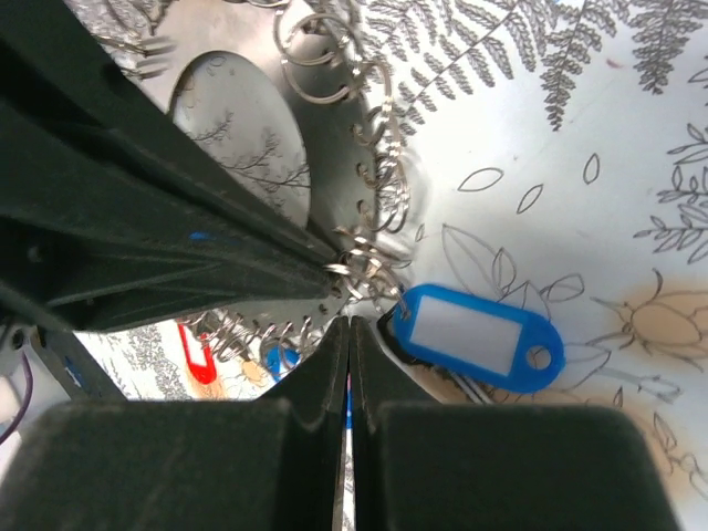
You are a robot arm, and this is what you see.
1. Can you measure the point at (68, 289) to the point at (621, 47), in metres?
0.143
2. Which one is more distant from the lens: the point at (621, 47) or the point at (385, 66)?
point at (385, 66)
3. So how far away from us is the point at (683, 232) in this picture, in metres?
0.090
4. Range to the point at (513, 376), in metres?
0.118
